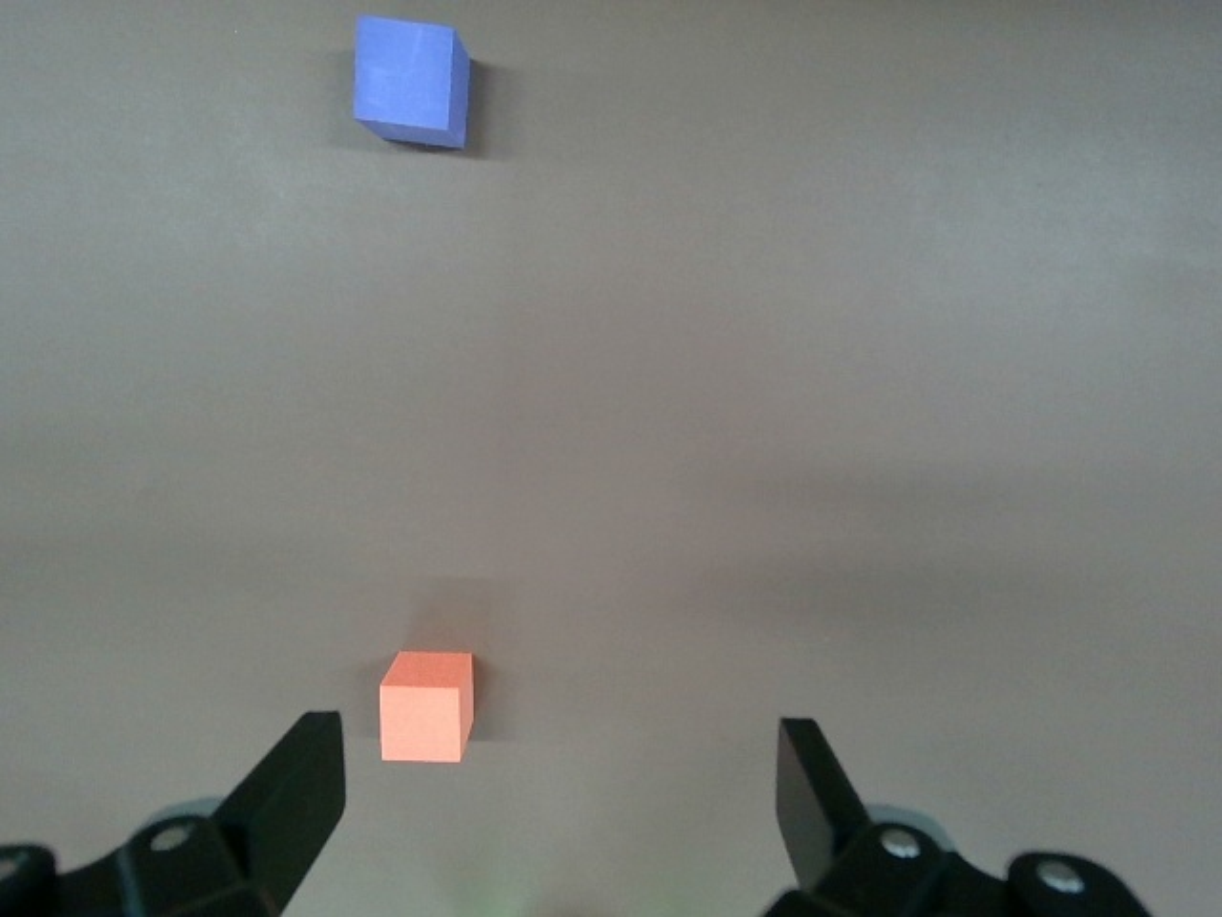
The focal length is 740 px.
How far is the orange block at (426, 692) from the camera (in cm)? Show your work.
Physical span ≈ 8.3 cm
Opposite edges: (426, 652), (426, 761)
Span in pixels = 761 - 652 = 109 px
Distance = focal length · physical span / span in pixels = 740 · 8.3 / 109 = 56.3 cm
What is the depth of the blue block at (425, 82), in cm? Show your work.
Physical span ≈ 6.8 cm
Opposite edges: (356, 77), (466, 86)
Span in pixels = √((466 - 356)² + (86 - 77)²) = 110 px
Distance = focal length · physical span / span in pixels = 740 · 6.8 / 110 = 45.7 cm
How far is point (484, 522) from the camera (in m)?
0.583
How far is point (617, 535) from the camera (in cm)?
58.8
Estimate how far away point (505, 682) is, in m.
0.614
